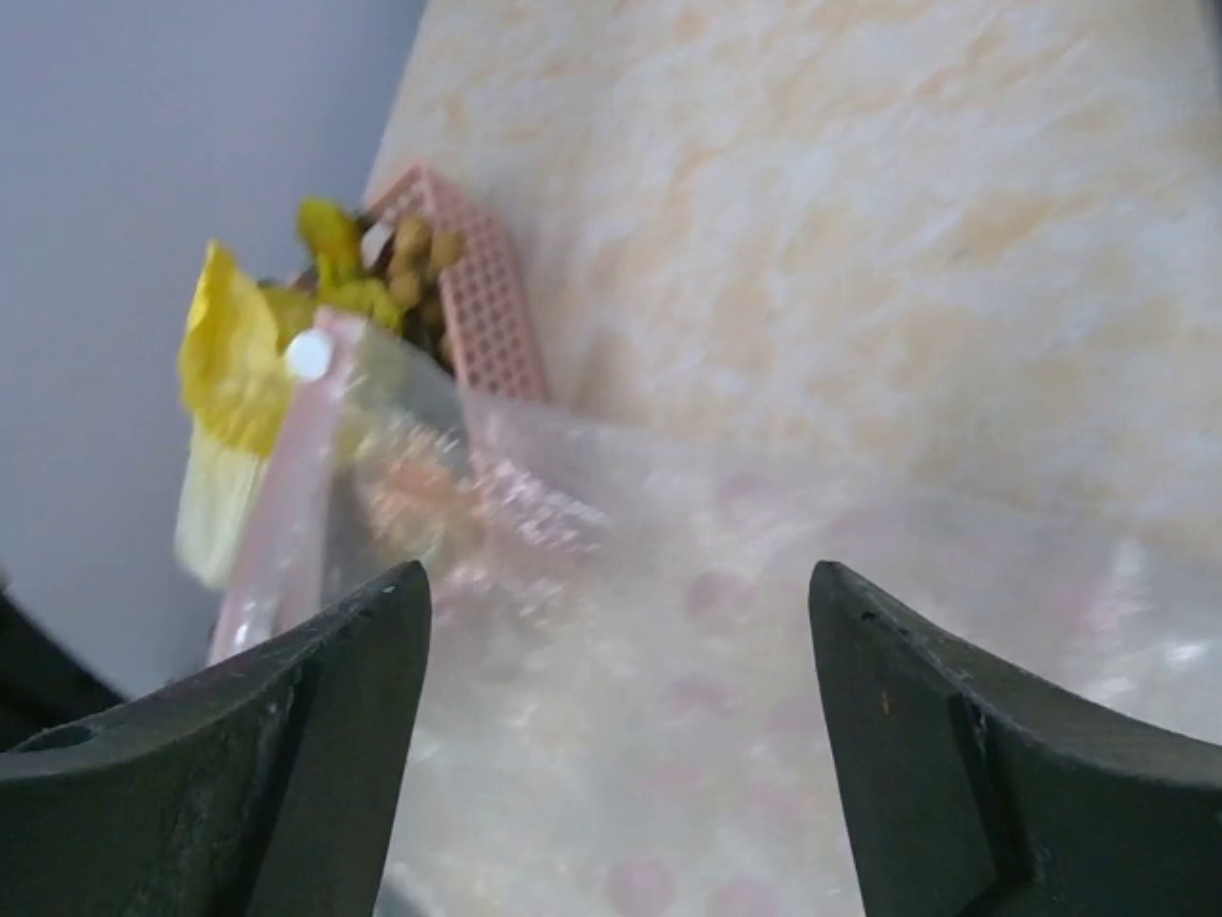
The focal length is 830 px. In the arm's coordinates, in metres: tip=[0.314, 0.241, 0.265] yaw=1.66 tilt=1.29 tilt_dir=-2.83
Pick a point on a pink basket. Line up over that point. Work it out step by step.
Pink basket: at (491, 344)
Where the gripper would land: (992, 683)
Gap right in the picture ~ -0.246 m
Gap up in the picture ~ 0.206 m
Picture right, in the arm's axes = (cos(yaw), sin(yaw)) = (cos(1.66), sin(1.66)) = (-0.089, 0.996)
Picture up, in the arm's axes = (-sin(yaw), cos(yaw)) = (-0.996, -0.089)
Move = gap right * picture right + gap up * picture up = -0.246 * (-0.089, 0.996) + 0.206 * (-0.996, -0.089) = (-0.183, -0.263) m
Goal = tip + move = (0.314, 0.241) + (-0.183, -0.263) = (0.131, -0.022) m
Distance to move = sqrt((-0.183)**2 + (-0.263)**2) = 0.320 m
Lined up already (within 0.02 m)? 0.320 >= 0.02, so no
